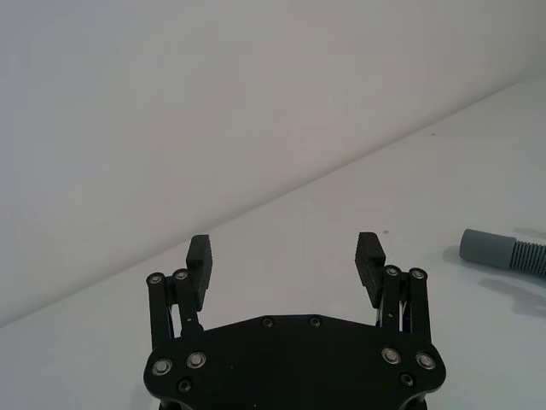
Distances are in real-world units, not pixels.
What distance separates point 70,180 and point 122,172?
0.175 feet

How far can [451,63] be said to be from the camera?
0.55 meters

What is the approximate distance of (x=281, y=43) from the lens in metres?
0.40

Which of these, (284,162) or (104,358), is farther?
(284,162)

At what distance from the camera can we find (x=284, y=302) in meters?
0.31

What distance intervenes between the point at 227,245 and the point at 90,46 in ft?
0.82

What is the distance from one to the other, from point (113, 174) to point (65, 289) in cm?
16.2

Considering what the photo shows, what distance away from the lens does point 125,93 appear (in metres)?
0.35

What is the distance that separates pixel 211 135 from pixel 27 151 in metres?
0.19

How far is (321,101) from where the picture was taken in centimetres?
45.5

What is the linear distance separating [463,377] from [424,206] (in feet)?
0.66

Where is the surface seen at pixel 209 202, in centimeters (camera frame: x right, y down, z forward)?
(-8.4, -0.4, 45.0)

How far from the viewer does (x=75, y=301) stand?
0.41 metres

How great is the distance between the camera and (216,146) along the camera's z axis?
0.42 meters

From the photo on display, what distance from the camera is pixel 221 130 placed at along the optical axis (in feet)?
1.36

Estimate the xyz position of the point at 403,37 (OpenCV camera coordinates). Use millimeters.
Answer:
(186, -240, 472)

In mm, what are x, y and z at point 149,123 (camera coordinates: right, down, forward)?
(-136, -92, 372)

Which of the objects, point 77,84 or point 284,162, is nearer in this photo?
point 77,84

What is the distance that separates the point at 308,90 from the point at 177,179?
0.21 meters

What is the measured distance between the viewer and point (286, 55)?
408 mm
